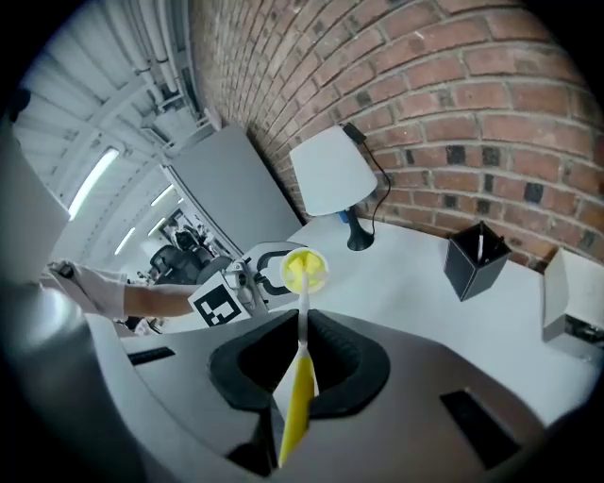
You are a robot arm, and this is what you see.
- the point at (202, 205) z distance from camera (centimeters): 75.9
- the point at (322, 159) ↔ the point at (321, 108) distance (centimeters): 26.0
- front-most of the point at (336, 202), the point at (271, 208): point at (336, 202)
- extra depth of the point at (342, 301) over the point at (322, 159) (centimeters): 7.6
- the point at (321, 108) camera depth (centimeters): 36.0
